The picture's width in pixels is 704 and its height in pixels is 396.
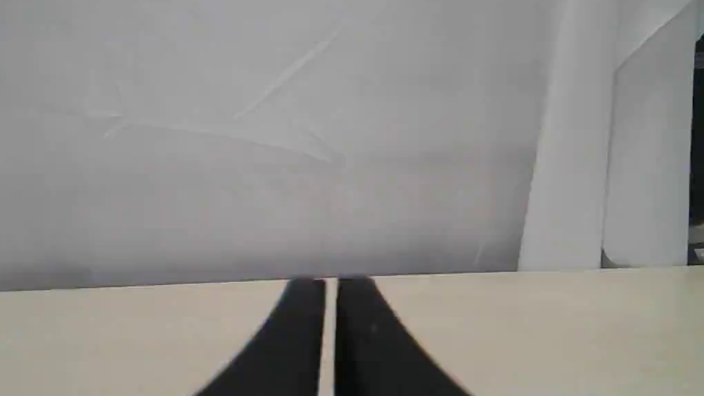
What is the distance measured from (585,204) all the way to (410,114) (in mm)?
239

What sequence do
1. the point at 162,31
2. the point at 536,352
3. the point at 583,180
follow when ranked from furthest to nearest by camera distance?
the point at 583,180, the point at 162,31, the point at 536,352

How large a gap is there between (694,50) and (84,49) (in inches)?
26.91

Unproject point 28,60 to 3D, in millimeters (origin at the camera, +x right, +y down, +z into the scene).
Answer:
(-350, -149, 652)

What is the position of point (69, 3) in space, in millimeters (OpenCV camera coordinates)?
(-300, -206, 638)

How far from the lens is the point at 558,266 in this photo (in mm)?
783

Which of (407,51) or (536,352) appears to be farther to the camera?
(407,51)

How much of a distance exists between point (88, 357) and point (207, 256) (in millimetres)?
215

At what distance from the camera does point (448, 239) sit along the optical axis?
773 mm

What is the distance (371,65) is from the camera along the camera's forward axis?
0.69 meters

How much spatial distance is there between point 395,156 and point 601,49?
0.841 feet

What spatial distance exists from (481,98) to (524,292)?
0.738 feet

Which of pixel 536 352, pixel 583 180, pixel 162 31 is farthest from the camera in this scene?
pixel 583 180

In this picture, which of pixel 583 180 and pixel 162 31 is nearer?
pixel 162 31

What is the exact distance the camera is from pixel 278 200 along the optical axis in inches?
28.90

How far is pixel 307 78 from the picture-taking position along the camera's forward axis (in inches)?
27.23

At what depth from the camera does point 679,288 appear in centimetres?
72.4

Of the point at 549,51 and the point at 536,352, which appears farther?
the point at 549,51

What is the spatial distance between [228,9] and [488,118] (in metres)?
0.32

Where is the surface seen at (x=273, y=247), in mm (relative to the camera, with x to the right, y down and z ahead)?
(-96, 61, 751)

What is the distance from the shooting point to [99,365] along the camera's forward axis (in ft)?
1.78

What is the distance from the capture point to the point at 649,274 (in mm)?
761

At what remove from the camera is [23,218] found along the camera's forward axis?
2.313 feet
